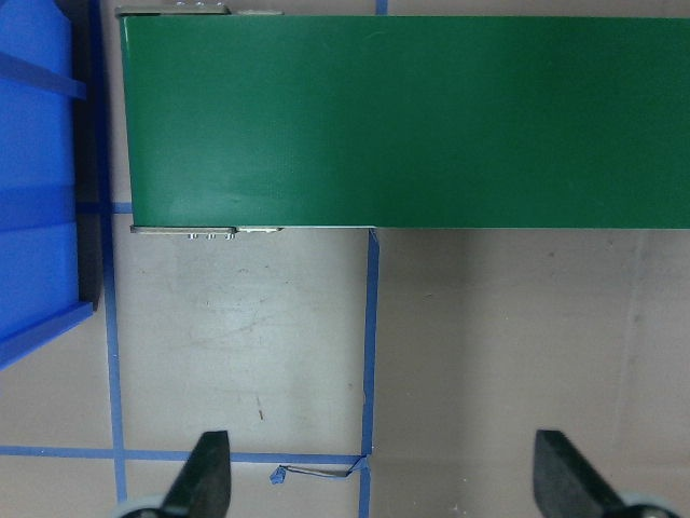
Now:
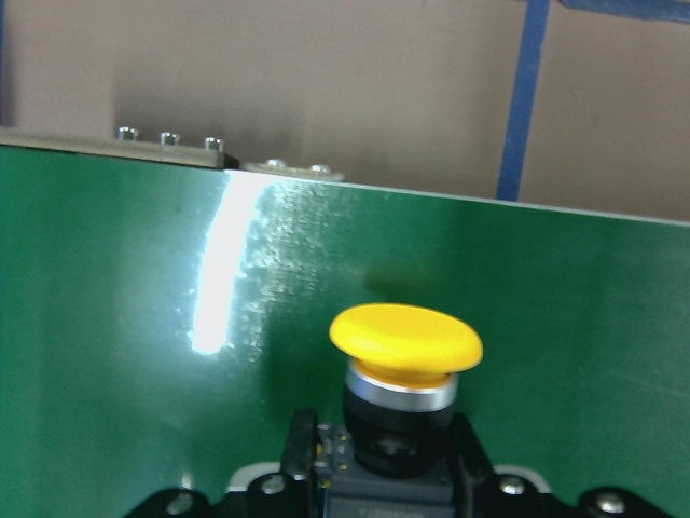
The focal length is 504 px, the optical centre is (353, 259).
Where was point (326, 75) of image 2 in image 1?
out of view
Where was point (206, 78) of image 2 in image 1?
out of view
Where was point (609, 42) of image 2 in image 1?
out of view
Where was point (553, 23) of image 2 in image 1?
out of view
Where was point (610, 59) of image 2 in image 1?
out of view
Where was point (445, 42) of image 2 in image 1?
out of view
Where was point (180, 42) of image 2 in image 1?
out of view
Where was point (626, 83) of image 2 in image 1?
out of view
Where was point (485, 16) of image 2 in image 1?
out of view
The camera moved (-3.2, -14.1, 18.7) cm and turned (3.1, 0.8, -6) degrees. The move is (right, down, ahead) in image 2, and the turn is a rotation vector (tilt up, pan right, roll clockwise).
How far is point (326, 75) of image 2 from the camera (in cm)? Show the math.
Same point in image 1: out of view, so can't triangulate
Estimated depth ≈ 23.2 cm
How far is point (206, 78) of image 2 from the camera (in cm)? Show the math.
Same point in image 1: out of view, so can't triangulate
Estimated depth ≈ 23.3 cm
